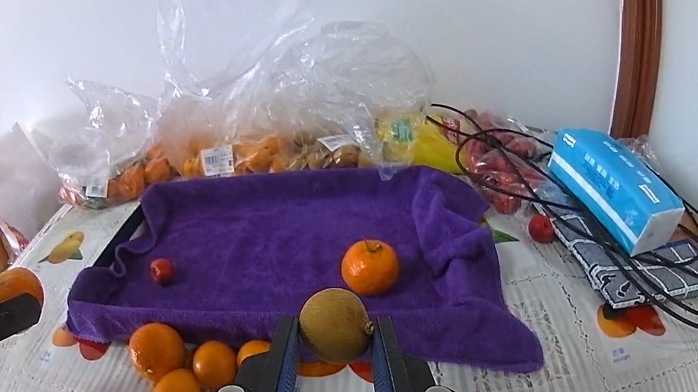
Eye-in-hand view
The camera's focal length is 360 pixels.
Operator: Is this statement true or false: the blue tissue pack is not to the right of the small brownish-yellow fruit @ <335, 324>?
Robot: false
Operator: Suppose a toss meant for the small brownish-yellow fruit @ <335, 324> hit the blue tissue pack instead. Did it go wide to the right or left of the target, as seen by the camera?
Robot: right
Operator: If an editor dragged the two together until they overlapped, respecting occlusion by depth, which of the blue tissue pack or the small brownish-yellow fruit @ <335, 324> would stay fully visible?
Robot: the small brownish-yellow fruit
Operator: For an observer way out past the small brownish-yellow fruit @ <335, 324> and the blue tissue pack, facing the camera, which would be the background object, the small brownish-yellow fruit @ <335, 324> or the blue tissue pack?
Robot: the small brownish-yellow fruit
